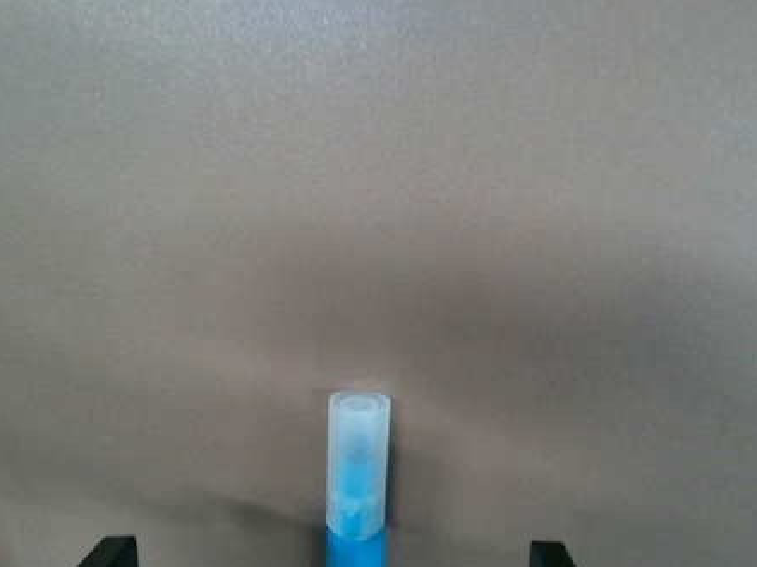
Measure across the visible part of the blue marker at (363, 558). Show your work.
Real span ≈ 1.5 cm
Edge pixels: (329, 558), (384, 559)
Apparent span = sqrt((384 - 329)^2 + (559 - 558)^2) = 55 px
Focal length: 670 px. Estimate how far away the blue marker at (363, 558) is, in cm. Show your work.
Distance from the camera = focal length * real span / apparent span = 670 * 1.5 / 55 = 18.3 cm
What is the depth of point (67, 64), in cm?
15.4
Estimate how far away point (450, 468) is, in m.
0.176
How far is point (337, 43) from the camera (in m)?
0.150
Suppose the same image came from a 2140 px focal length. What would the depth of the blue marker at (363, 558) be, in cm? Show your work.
Distance from the camera = focal length * real span / apparent span = 2140 * 1.5 / 55 = 58.4 cm
